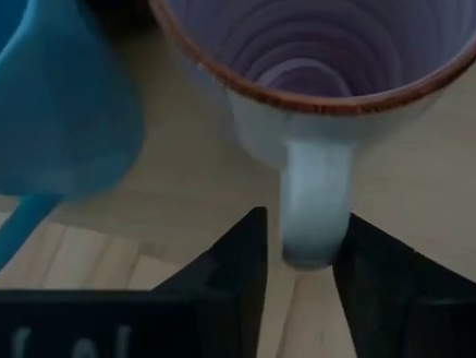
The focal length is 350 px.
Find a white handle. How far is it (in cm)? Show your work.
Location: (316, 174)
Opposite edges: (279, 202), (350, 206)
Span in the image = sqrt((350 - 279)**2 + (206 - 202)**2) = 71 px
True span ~ 1.6 cm
Distance from the camera = focal length * true span / span in the image = 350 * 1.6 / 71 = 7.9 cm
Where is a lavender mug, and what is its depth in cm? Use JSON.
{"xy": [328, 47], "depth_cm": 11.5}
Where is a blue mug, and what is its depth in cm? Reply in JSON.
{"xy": [33, 111], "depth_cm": 9.3}
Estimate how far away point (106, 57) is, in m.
0.131
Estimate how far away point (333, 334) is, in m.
0.286
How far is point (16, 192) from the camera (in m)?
0.123
